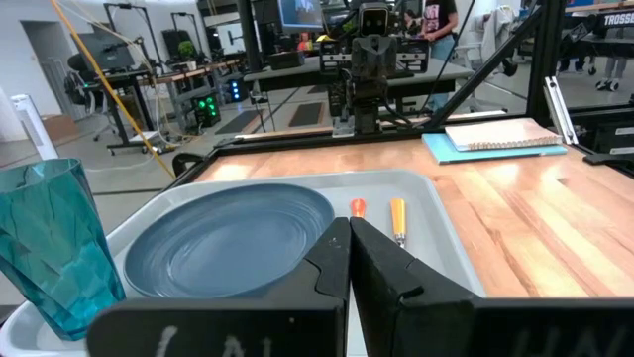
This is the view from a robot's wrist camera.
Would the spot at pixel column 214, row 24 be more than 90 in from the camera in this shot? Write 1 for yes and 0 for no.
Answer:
1
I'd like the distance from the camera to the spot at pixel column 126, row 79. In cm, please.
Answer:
401.3
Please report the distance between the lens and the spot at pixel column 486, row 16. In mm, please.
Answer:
3468
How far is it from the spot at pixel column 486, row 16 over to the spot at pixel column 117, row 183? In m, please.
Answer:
4.285
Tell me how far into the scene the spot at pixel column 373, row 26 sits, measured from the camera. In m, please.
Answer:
0.539
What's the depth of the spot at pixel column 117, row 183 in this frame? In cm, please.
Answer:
321.5
